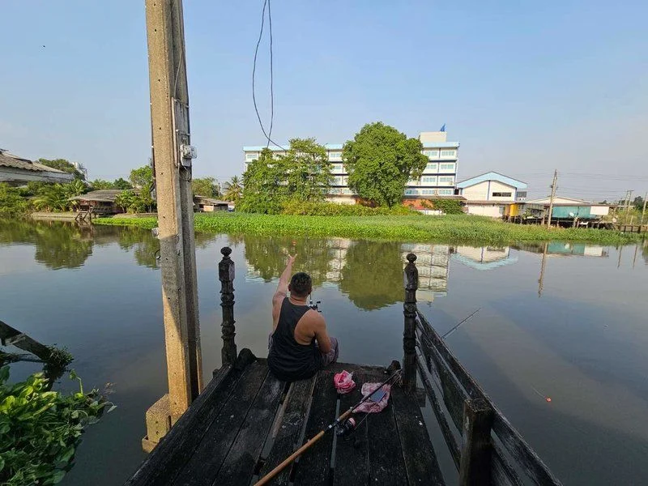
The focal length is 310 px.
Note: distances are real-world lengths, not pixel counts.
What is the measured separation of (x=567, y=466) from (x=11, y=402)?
20.9ft

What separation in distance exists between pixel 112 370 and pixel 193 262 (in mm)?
3226

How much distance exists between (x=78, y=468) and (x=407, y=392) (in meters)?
3.76

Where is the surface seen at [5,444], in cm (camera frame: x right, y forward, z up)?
(-312, 308, -197)

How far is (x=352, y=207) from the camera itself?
41125 millimetres

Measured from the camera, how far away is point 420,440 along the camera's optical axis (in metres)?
2.69

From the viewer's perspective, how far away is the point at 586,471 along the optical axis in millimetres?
3691

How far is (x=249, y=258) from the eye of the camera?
15.8 meters

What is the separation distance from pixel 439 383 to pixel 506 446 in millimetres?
1407

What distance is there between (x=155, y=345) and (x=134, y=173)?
5267 cm

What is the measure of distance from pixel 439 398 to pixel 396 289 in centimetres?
547

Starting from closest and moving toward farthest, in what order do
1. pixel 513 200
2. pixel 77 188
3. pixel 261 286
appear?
pixel 261 286
pixel 77 188
pixel 513 200

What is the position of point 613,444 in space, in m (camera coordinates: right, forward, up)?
(3.75, 4.07, -2.61)

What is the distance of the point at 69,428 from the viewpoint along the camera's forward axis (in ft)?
12.6

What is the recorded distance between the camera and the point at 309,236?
2519 cm

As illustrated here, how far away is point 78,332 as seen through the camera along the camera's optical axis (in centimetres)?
668

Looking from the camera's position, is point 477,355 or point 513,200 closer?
point 477,355

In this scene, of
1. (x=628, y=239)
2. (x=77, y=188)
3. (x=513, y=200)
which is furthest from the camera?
(x=513, y=200)

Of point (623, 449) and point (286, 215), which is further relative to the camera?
point (286, 215)

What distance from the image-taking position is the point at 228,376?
11.8 feet

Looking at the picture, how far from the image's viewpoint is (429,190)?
55250 mm

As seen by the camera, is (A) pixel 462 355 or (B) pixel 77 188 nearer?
(A) pixel 462 355

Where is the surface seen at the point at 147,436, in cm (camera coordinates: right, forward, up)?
(-214, 381, -235)
